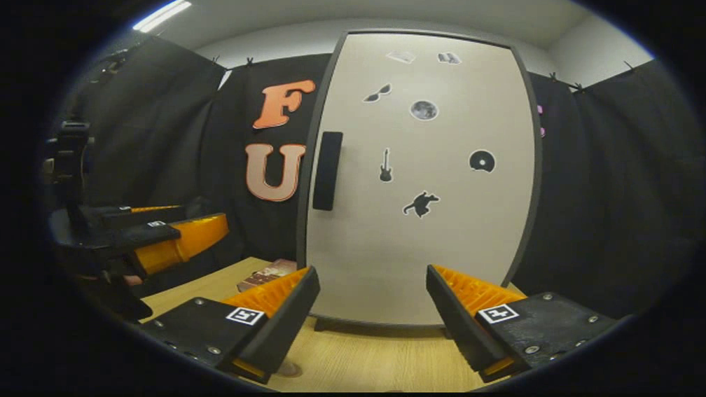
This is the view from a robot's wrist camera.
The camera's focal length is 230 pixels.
What depth does the camera see the spot at (x=293, y=63) at? Measure in inches. Just the number.
=> 29.8
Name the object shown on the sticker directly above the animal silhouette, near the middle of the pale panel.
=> An electric guitar
How far does the spot at (x=283, y=343) sit from the door seen at (x=421, y=206)? Measure in inches. Just the number.
=> 10.8
Depth of the door seen at (x=421, y=206) from the viewer? Measure in inches. Just the number.
=> 12.2
Which is at less depth: the spot at (x=452, y=98) or the spot at (x=283, y=343)?
=> spot at (x=283, y=343)
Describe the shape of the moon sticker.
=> Round
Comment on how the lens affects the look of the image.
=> The wide fisheye lens bends straight lines and leaves dark, rounded borders around the view.
